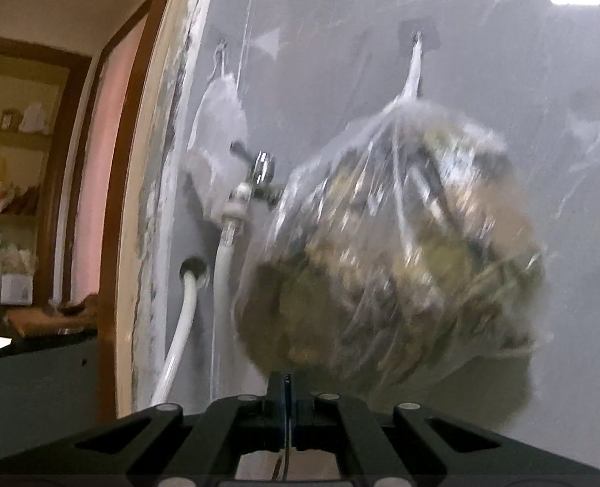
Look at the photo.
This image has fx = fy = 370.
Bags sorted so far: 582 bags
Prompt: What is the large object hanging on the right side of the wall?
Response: It is a clear plastic bag stuffed with mixed brownish and greenish contents.

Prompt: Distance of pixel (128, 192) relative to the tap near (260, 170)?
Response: about 22.6 centimetres

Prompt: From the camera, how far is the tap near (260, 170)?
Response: about 44.3 centimetres

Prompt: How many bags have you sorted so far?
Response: 582 bags.

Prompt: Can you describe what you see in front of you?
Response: I see a grey wall with a full clear plastic bag and a smaller whitish bag hanging on it, a metal tap with a white hose, and a doorway on the left showing shelves, with dark gripper parts at the bottom.

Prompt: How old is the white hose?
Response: I can't tell from the photo.

